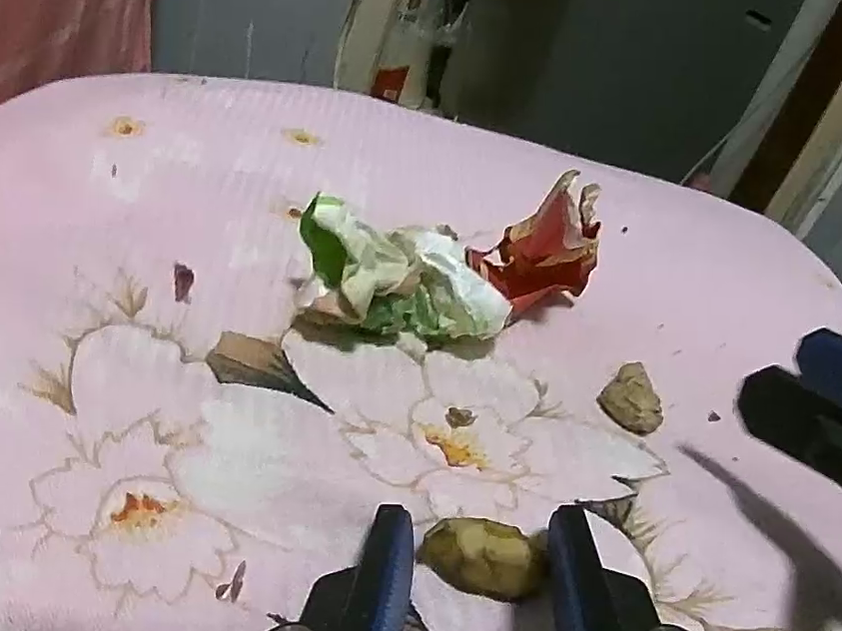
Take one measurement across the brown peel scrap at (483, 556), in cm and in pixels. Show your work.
True size ≈ 1.5 cm
Edge pixels: (474, 594), (493, 520)
Size in pixels = √((493 − 474)² + (594 − 520)²) = 76 px
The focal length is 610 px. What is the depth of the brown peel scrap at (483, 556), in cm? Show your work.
Distance from the camera = focal length × true size / size in pixels = 610 × 1.5 / 76 = 12.0 cm
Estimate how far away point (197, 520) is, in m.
0.104
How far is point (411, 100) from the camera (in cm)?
150.5
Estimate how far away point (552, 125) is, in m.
1.097
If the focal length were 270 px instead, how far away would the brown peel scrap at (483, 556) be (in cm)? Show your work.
Distance from the camera = focal length × true size / size in pixels = 270 × 1.5 / 76 = 5.3 cm
